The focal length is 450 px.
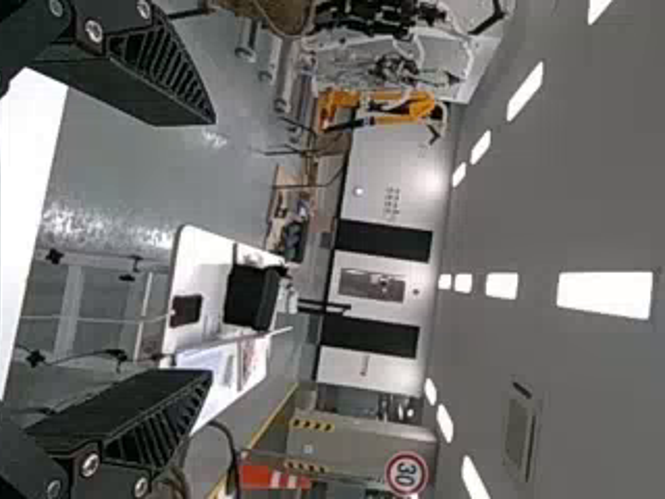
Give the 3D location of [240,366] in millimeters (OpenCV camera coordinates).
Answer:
(-347, 448, 1760)

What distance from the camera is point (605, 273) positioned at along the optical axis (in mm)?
2827

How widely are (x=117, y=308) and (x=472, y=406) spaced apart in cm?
465.5

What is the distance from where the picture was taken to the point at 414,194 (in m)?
8.363

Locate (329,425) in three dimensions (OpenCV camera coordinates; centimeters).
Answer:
(-3.5, 291.3, 749.4)

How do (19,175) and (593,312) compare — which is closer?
(19,175)

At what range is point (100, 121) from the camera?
1928 mm

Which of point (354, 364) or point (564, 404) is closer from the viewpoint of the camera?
point (564, 404)

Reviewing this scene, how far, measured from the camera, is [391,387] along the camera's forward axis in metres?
8.505

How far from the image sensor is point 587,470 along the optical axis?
8.988 feet

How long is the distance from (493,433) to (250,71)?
13.797 ft

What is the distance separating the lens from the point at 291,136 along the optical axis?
4.963m

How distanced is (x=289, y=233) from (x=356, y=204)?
3.351 meters

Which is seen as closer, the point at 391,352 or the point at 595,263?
the point at 595,263

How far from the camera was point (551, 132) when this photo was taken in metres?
4.143

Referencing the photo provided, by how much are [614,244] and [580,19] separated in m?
2.308

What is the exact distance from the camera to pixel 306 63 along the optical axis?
14.962 ft

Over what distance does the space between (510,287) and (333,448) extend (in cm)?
434.6

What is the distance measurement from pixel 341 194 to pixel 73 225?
6.779 m

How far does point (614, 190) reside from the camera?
2872mm

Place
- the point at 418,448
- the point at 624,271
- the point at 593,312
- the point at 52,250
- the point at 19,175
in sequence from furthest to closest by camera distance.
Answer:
the point at 418,448 > the point at 593,312 > the point at 624,271 > the point at 52,250 > the point at 19,175

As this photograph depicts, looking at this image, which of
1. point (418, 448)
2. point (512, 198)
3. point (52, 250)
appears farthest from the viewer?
point (418, 448)

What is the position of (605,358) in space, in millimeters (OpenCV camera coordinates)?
(1732, 695, 2686)
